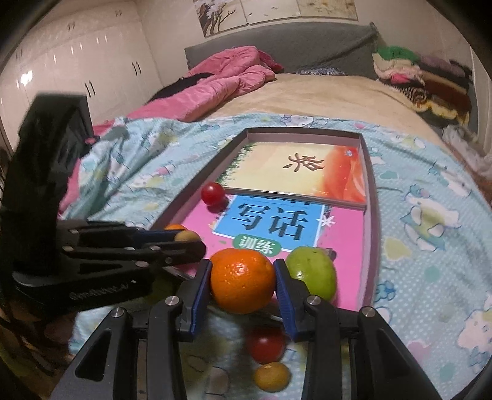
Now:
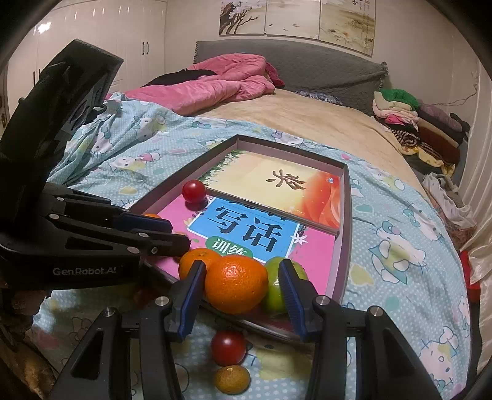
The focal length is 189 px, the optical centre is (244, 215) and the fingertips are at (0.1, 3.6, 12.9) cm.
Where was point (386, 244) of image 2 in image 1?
[417, 210]
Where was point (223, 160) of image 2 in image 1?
[237, 156]
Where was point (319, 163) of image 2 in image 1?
[333, 138]
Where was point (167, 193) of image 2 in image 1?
[187, 201]
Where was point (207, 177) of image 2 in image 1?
[224, 177]
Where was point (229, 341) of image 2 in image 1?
[265, 339]
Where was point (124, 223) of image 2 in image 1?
[138, 240]
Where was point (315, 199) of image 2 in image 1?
[336, 176]
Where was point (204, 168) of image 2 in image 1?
[220, 169]
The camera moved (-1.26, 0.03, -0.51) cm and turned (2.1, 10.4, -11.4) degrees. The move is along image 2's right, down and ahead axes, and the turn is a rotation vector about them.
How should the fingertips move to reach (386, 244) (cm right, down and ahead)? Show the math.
In image 1: (417, 210)
Lens distortion: too large to triangulate
Depth by eye ≈ 18.7 cm
Right of the camera ≈ 18.0 cm
Down from the camera ≈ 3.7 cm
From the fingertips = (right, down, depth) − fingertips = (18.0, 3.7, 18.7) − (0.1, 3.6, 12.9) = (17.9, 0.1, 5.8) cm
Between the fingers? no
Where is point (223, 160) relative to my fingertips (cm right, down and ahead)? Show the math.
In image 1: (237, 156)
Lens distortion: small
Without the rotation = (237, 156) rotated by (-2.1, -10.4, 11.4) degrees = (214, 159)
Parallax in x = 214 − 223 = -9 px, too small to triangulate
Depth by eye ≈ 31.1 cm
Right of the camera ≈ -3.5 cm
Down from the camera ≈ -9.5 cm
From the fingertips = (right, down, depth) − fingertips = (-3.5, -9.5, 31.1) − (0.1, 3.6, 12.9) = (-3.6, -13.1, 18.2) cm
Between the fingers? no
